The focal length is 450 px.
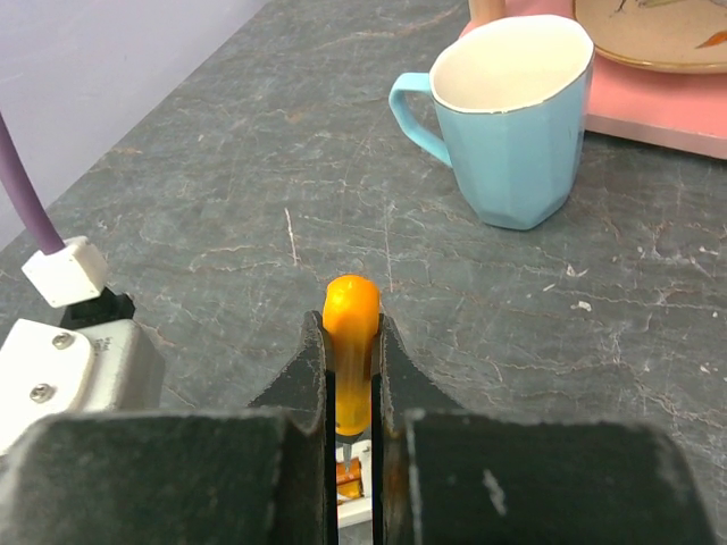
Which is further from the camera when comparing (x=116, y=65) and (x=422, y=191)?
(x=116, y=65)

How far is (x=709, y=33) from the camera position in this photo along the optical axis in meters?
0.29

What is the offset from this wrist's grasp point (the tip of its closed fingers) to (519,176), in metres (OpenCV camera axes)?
(0.090, -0.072, 0.098)

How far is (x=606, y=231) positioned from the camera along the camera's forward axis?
0.928 ft

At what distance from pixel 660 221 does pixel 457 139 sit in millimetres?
143

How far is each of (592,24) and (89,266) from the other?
355mm

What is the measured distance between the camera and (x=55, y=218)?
21.02 inches

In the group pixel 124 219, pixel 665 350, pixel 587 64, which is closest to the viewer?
pixel 587 64

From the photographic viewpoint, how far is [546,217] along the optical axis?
0.968 feet

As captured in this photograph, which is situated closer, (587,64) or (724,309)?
(587,64)

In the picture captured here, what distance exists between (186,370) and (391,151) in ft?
0.82

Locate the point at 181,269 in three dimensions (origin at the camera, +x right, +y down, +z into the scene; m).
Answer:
(-0.164, -0.003, 0.402)

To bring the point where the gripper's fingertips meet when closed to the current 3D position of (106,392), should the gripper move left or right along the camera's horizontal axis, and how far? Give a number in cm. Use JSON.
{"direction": "left", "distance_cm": 7.4}

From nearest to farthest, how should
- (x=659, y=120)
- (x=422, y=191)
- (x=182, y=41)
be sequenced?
(x=659, y=120) < (x=422, y=191) < (x=182, y=41)

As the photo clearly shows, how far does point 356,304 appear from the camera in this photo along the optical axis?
119mm

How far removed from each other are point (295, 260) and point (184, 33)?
20.69 inches

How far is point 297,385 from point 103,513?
0.07 metres

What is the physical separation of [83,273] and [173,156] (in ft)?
1.37

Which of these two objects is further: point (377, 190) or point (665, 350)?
point (377, 190)

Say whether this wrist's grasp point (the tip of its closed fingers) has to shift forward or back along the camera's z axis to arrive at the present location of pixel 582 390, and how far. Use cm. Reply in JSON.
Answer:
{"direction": "forward", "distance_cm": 8.8}

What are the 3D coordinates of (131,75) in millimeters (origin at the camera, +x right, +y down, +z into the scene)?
(-336, -288, 641)

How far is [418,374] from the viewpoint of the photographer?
0.10m

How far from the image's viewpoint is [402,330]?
29.3 centimetres

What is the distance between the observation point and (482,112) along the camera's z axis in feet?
0.71

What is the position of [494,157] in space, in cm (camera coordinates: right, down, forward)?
(7.1, -6.2, 23.7)

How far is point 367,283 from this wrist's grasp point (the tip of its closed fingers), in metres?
0.03

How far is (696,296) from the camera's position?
0.24m
